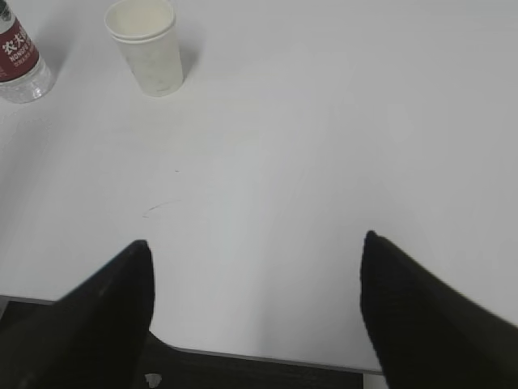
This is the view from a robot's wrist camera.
Scanning the camera image from right to left, does the bottle at [26, 76] show up later than the gripper?
yes
Pick the item nearer the photo's left edge: the label at [19, 52] or the cup at [139, 24]?
the label
Which side of the bottle at [26, 76], left or right in the image, would need padding to protect it from a sideways knock against the cup at [139, 24]?
right
Sweeping right in the camera image, does the gripper travel toward or away from the label at [19, 52]?
away from
